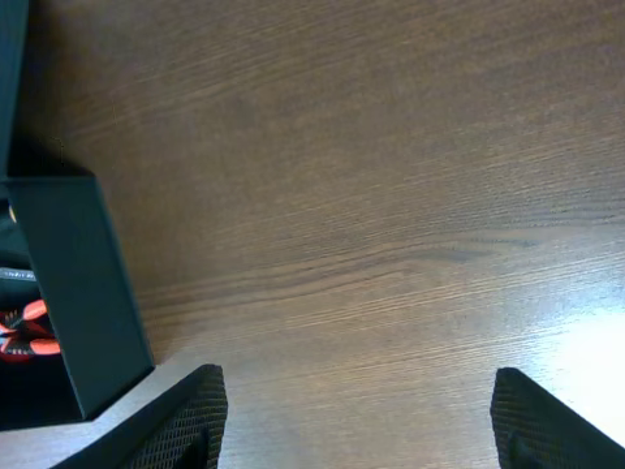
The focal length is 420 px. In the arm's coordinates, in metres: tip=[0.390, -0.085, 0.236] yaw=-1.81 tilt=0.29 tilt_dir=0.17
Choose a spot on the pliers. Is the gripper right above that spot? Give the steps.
Pliers: pixel (37, 343)
Spot straight below the gripper: (397, 227)
Error right in the image ≈ -0.311 m
Error up in the image ≈ -0.106 m
Image right, in the arm's axes = (cos(yaw), sin(yaw)) = (cos(-1.81), sin(-1.81)) = (-0.237, -0.972)
Image up, in the arm's axes = (-sin(yaw), cos(yaw)) = (0.972, -0.237)
Move = error right × image right + error up × image up = -0.311 × (-0.237, -0.972) + (-0.106) × (0.972, -0.237) = (-0.029, 0.327) m
Goal = tip + move = (0.390, -0.085) + (-0.029, 0.327) = (0.361, 0.242) m
Length of the move = √((-0.029)² + 0.327²) = 0.328 m
Lined up (within 0.02 m)? 0.328 ≥ 0.02, so no
